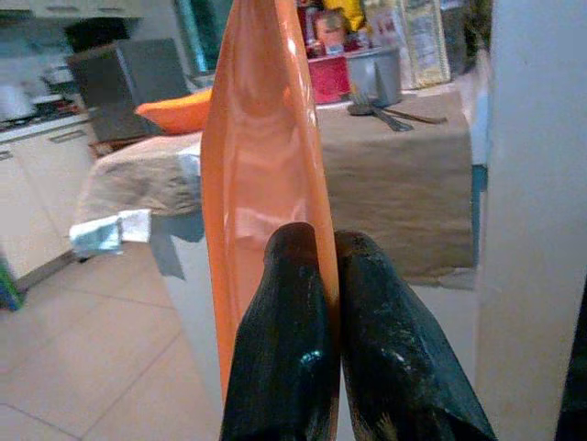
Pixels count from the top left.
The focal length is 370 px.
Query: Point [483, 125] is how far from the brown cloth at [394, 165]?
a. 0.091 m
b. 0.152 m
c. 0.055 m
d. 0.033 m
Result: a
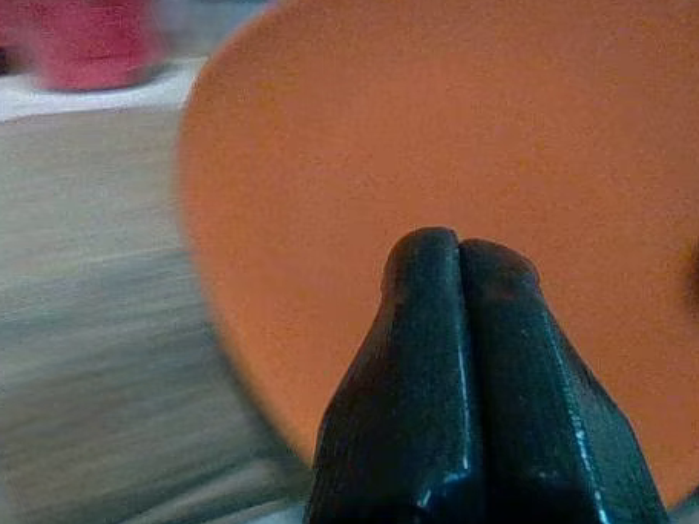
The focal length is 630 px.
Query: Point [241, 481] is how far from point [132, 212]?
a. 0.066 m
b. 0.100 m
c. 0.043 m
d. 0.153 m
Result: d
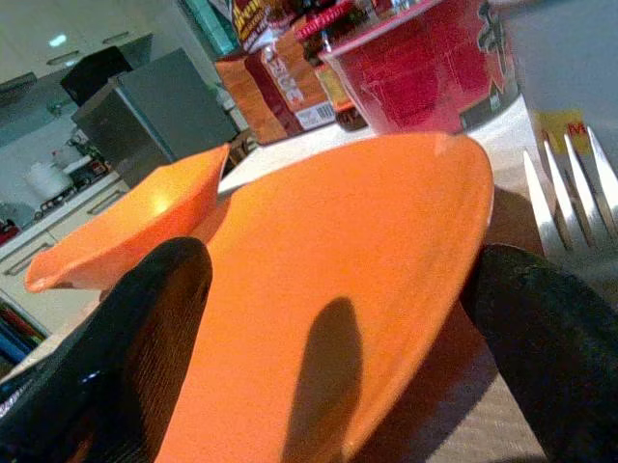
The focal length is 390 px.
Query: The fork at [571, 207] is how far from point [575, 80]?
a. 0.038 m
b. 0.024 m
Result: a
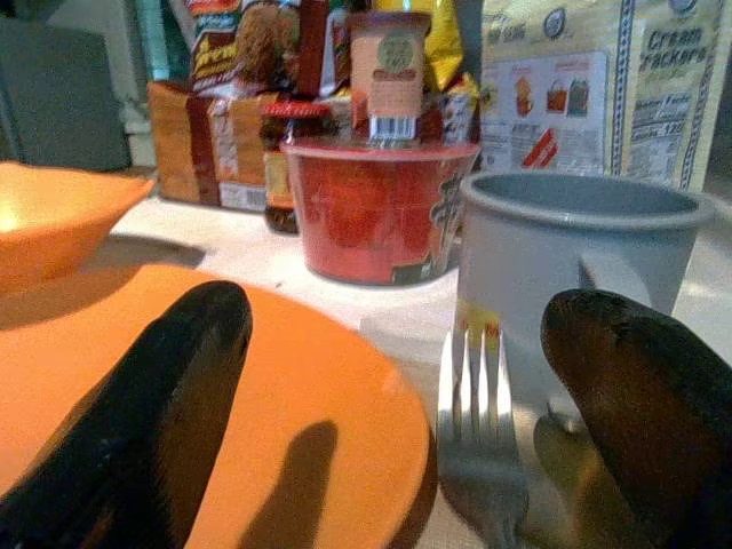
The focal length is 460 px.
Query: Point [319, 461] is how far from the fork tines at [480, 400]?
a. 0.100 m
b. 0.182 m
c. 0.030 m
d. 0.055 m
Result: d
